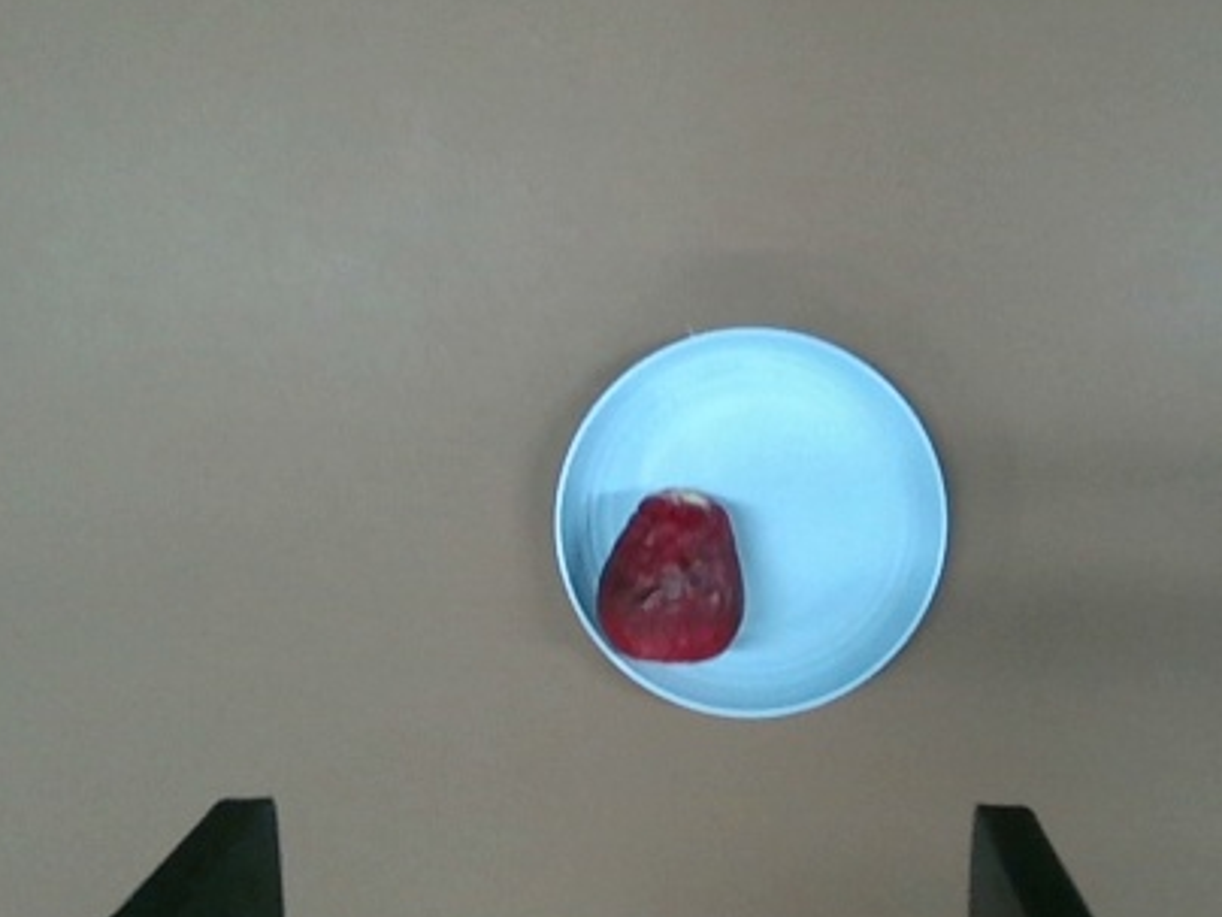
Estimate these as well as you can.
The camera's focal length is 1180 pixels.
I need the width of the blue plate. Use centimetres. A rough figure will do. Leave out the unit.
20
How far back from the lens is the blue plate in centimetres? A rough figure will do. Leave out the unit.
61
